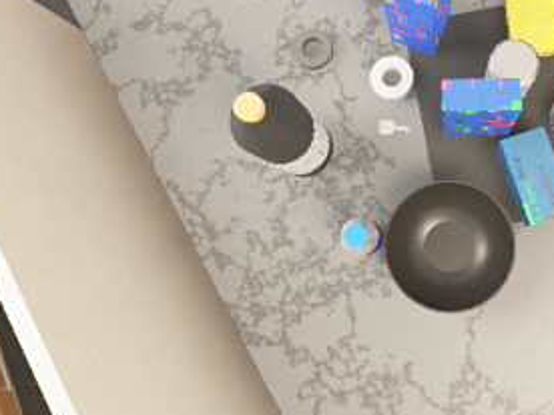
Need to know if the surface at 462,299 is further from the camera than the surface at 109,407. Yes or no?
yes
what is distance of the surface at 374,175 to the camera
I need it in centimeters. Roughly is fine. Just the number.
103
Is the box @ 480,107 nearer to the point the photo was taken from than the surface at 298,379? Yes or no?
yes
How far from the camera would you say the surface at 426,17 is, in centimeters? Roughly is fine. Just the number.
85
